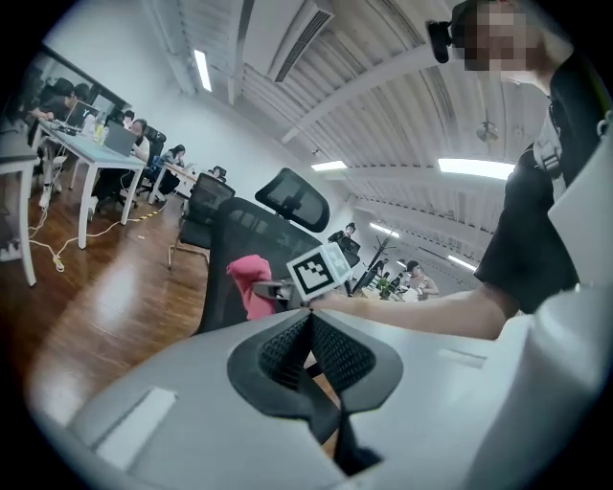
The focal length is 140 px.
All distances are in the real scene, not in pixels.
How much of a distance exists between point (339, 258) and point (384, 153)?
2.901 m

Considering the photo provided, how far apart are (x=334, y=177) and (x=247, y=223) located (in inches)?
155.54

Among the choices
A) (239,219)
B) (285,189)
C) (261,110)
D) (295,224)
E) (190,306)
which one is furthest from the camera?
(261,110)

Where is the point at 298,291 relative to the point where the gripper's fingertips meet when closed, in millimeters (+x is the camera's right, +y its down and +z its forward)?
(-23, 27, 112)

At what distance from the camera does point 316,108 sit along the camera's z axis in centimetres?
179.3

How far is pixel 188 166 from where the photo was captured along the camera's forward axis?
6.841 feet

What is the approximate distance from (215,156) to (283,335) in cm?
408.8

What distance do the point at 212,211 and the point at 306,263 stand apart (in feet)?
5.409

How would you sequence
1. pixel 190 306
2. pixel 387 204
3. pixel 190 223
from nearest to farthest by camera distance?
pixel 190 306 → pixel 190 223 → pixel 387 204

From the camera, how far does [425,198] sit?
2.543 meters

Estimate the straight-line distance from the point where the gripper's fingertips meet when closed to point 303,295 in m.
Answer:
0.110

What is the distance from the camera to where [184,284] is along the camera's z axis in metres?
1.104

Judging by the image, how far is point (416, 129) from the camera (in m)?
1.362

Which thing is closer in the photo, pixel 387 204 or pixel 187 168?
pixel 187 168

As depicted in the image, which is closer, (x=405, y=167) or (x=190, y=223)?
(x=190, y=223)

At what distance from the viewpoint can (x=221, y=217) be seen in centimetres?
37.8

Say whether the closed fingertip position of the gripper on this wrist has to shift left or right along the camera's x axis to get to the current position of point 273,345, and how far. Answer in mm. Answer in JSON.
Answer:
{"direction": "left", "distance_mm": 27}

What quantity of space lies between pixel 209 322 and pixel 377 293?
2.014 metres

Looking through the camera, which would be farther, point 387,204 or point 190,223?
point 387,204

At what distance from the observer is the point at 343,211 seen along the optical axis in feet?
16.405

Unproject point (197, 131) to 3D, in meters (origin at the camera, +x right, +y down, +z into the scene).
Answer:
(-2.583, -2.581, 2.426)

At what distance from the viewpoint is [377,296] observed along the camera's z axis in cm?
178.0

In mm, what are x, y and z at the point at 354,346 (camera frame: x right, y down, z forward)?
(25, 56, 65)

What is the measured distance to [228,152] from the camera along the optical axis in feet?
9.675

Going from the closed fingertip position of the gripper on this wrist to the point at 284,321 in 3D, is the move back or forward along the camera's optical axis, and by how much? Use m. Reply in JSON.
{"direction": "back", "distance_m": 0.020}

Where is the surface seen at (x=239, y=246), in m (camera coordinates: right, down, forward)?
(-0.209, 0.017, 0.424)

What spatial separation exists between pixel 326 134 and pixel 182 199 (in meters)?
3.674
